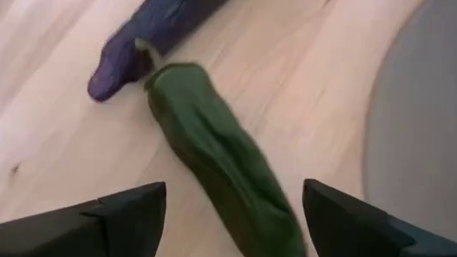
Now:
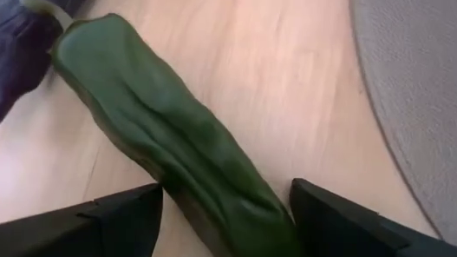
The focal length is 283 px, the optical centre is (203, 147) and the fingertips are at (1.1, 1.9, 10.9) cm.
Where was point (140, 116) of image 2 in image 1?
[206, 134]
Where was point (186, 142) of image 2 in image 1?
[236, 159]
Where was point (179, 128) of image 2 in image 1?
[235, 148]
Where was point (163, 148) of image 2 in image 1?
[219, 160]
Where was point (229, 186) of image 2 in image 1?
[261, 192]
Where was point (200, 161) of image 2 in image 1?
[241, 175]
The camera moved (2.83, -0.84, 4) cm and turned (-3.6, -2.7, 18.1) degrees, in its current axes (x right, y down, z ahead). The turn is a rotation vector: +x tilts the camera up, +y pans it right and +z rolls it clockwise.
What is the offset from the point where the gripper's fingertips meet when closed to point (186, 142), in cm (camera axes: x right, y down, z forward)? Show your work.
Match in image 1: (236, 159)
Lens distortion: small
With the camera's turn undone = (236, 159) rotated by (3.6, 2.7, -18.1) degrees = (249, 128)
Parallax in x = 249 - 186 = 63 px
Pixels from centre = 249 - 203 = 46 px
Depth = (focal length * move right - pixels from centre * move ahead) / parallax = (283 * 2.83 - 46 * 4) / 63 = (800.89 - 184) / 63 = 616.89 / 63 = 9.8 cm
Right of the camera = (x - centre x) * depth / focal length = (186 - 203) * 9.8 / 283 = -0.6 cm
Down from the camera = (y - centre y) * depth / focal length = (142 - 147) * 9.8 / 283 = -0.2 cm
Offset = (right, down, depth) - fingertips = (-0.6, -0.2, 9.8) - (1.1, 1.9, 10.9) = (-1.7, -2.1, -1.1) cm
If I closed now, would that point be between the fingertips? no
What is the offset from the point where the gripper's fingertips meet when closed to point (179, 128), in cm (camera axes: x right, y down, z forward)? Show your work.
Match in image 1: (235, 148)
Lens distortion: small
With the camera's turn undone = (235, 148) rotated by (3.6, 2.7, -18.1) degrees = (244, 118)
Parallax in x = 244 - 179 = 65 px
Pixels from centre = 244 - 203 = 41 px
Depth = (focal length * move right - pixels from centre * move ahead) / parallax = (283 * 2.83 - 41 * 4) / 65 = (800.89 - 164) / 65 = 636.89 / 65 = 9.8 cm
Right of the camera = (x - centre x) * depth / focal length = (179 - 203) * 9.8 / 283 = -0.8 cm
Down from the camera = (y - centre y) * depth / focal length = (128 - 147) * 9.8 / 283 = -0.7 cm
Offset = (right, down, depth) - fingertips = (-0.8, -0.7, 9.8) - (1.1, 1.9, 10.9) = (-1.9, -2.6, -1.1) cm
If I closed now, would that point be between the fingertips? no
